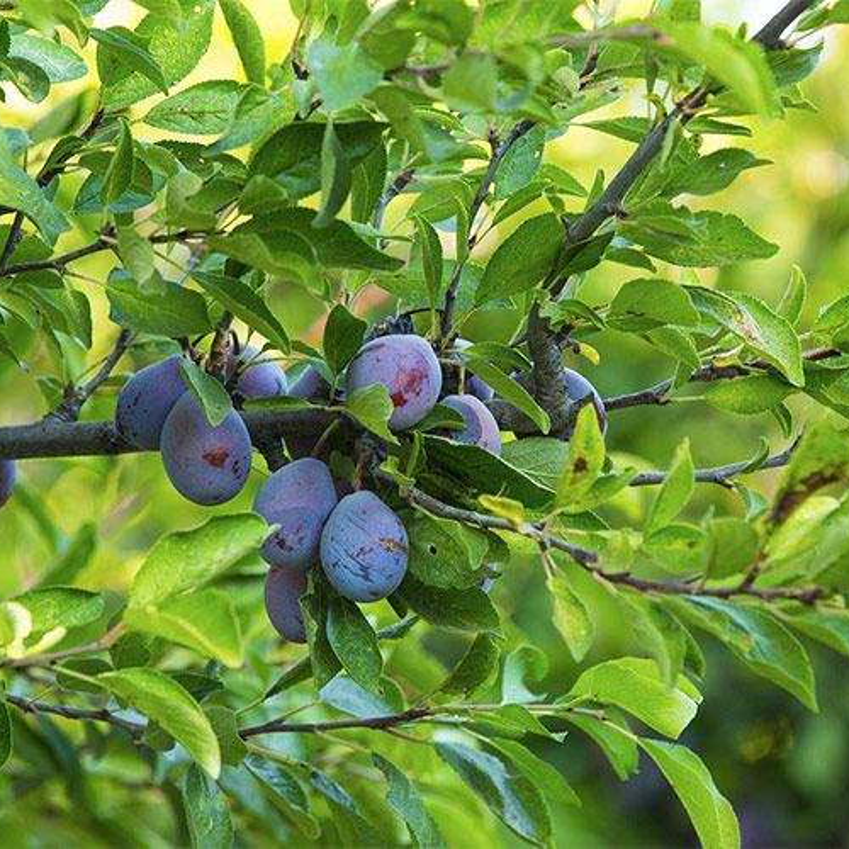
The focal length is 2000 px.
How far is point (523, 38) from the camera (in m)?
0.634
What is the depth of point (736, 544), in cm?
62.0
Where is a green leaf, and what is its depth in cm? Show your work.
Pixel: (756, 642)
Opposite edges: (686, 596), (817, 703)
Apparent span = √((817 - 686)² + (703 - 596)²) = 169 px
Actual span ≈ 5.4 cm
Distance from the camera = focal length · actual span / apparent span = 2000 · 5.4 / 169 = 63.9 cm
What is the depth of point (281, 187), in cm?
66.3
